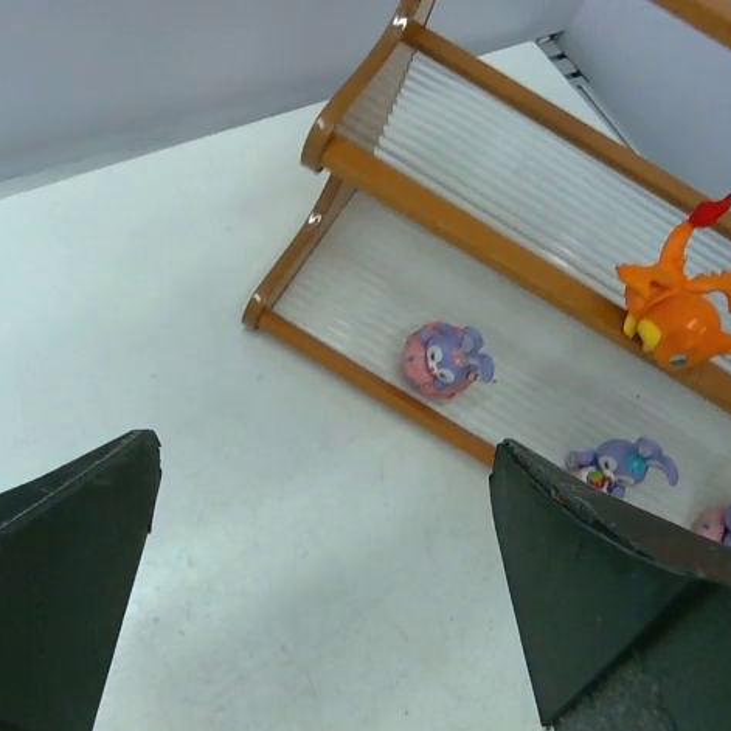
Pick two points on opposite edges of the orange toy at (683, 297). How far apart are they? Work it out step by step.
Physical size ≈ 7.5 cm
Endpoints: (672, 230), (696, 366)
Apparent size = √((696 - 672)² + (366 - 230)²) = 138 px
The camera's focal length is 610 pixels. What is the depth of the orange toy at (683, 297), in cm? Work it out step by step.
Depth = focal length · physical size / apparent size = 610 · 7.5 / 138 = 33.2 cm
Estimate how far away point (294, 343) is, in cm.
44.6
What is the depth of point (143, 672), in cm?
35.9
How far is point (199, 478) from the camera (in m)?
0.411
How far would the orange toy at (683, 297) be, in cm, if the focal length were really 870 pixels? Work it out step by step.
Depth = focal length · physical size / apparent size = 870 · 7.5 / 138 = 47.3 cm
